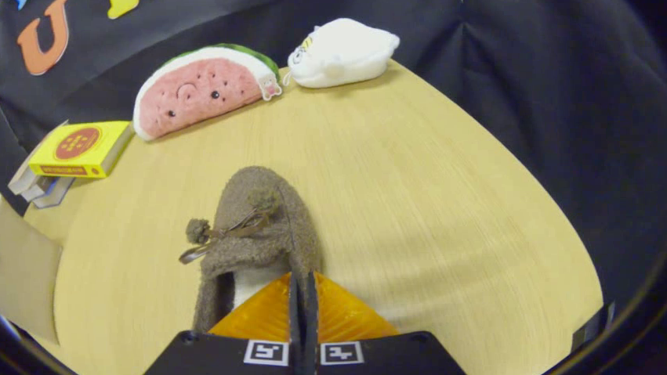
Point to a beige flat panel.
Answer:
(17,277)

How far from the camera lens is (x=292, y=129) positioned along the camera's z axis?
362 mm

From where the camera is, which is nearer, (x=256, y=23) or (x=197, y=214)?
(x=197, y=214)

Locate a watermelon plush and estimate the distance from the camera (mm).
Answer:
(201, 89), 365 mm

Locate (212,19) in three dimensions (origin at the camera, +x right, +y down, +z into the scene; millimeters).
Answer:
(-326, -519, 477)

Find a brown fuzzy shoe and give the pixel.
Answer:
(259, 223)

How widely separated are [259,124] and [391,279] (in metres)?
0.34

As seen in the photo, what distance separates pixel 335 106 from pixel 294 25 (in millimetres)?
413

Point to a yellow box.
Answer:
(79,149)

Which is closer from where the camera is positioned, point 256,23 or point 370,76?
point 370,76

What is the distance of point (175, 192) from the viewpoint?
292mm

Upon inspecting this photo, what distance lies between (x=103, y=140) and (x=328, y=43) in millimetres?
531

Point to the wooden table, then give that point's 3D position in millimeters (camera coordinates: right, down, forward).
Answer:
(432, 206), at (93, 22, 225)

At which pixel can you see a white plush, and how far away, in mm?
(345,52), 352 mm

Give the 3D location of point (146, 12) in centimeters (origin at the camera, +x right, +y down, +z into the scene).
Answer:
(-52.4, -55.2, 37.6)

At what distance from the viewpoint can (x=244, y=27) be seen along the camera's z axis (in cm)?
52.5

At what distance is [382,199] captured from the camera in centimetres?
24.2

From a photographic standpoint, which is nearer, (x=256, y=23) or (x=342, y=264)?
(x=342, y=264)

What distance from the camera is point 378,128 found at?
33.4 cm

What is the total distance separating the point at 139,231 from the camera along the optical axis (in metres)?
0.24

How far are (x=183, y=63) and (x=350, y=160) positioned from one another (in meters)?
0.35

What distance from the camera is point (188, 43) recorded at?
50.8 centimetres

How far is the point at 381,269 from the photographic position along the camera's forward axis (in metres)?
0.19
